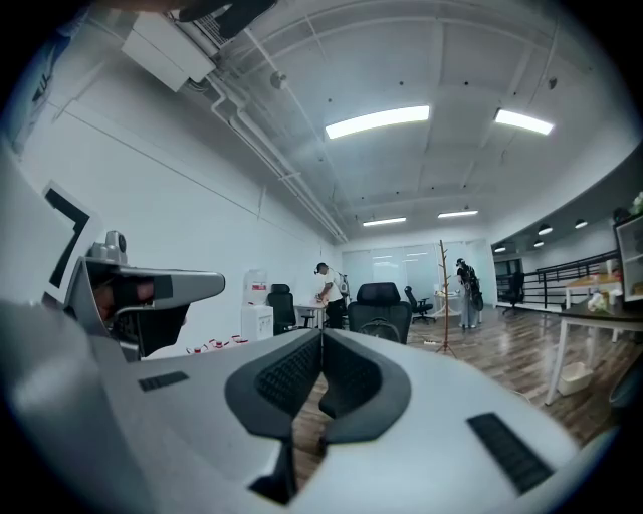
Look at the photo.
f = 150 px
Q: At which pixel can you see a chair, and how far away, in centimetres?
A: (379, 306), 112 cm
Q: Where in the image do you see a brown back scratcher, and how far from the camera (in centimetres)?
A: There isn't a brown back scratcher in this view.
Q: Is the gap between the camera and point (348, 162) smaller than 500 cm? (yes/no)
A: yes
